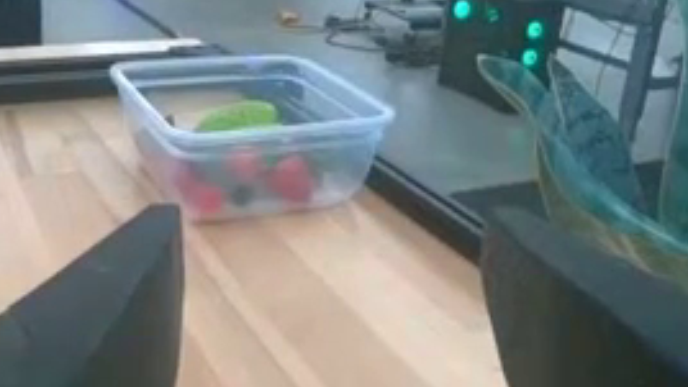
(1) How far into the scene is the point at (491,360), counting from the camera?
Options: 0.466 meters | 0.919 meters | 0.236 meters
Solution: 0.466 meters
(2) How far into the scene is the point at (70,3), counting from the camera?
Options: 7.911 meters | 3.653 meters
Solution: 3.653 meters
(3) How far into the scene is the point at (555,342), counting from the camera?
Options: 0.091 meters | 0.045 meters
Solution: 0.091 meters
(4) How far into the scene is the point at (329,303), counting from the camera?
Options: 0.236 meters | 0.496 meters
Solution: 0.496 meters
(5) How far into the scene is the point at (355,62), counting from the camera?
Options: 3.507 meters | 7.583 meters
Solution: 3.507 meters
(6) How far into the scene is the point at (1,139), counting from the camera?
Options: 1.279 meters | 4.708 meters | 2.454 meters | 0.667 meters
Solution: 0.667 meters
